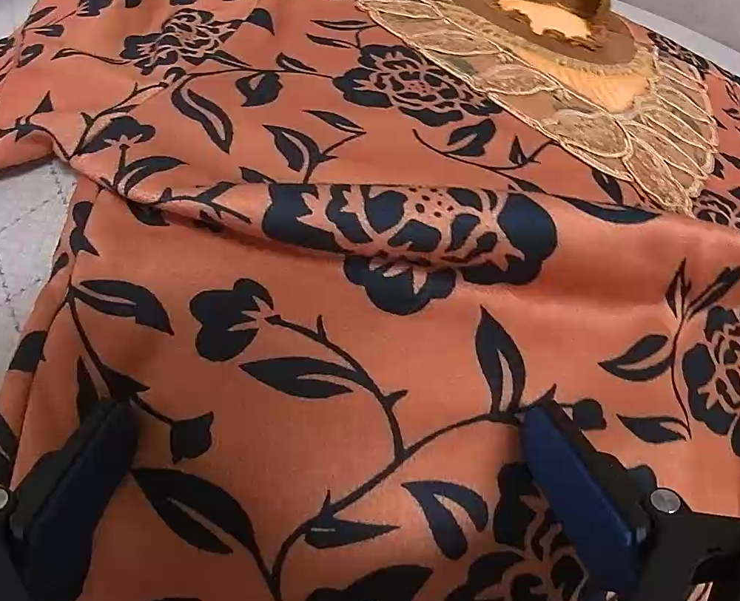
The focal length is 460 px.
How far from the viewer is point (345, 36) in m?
0.214

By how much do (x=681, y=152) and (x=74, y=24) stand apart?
0.343 metres

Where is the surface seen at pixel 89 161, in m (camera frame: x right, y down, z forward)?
(-0.100, -0.049, 0.135)

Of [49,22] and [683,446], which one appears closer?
[683,446]

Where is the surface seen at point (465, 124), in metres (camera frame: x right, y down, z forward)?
(0.042, -0.075, 0.183)

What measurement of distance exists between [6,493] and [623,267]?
17.3 cm

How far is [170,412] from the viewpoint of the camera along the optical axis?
0.104 meters

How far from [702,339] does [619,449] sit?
6.4cm

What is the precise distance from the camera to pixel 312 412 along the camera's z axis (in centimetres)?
11.1

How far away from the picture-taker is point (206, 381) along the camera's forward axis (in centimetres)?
11.0

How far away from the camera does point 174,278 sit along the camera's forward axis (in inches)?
4.89

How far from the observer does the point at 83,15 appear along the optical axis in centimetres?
16.9

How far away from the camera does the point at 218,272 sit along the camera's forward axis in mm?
129

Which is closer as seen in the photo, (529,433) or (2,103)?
(529,433)

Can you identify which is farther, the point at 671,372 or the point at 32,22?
the point at 32,22

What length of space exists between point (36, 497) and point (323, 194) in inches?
4.02

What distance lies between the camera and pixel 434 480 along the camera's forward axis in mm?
104

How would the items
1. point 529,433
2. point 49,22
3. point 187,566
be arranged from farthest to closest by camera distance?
point 49,22 > point 529,433 > point 187,566

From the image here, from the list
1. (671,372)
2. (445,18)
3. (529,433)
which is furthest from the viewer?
(445,18)

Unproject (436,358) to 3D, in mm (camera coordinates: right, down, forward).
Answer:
(19, 16, 124)

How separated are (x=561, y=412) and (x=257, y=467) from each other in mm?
75

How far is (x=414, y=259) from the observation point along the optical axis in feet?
0.426

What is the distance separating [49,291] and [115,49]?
143 millimetres
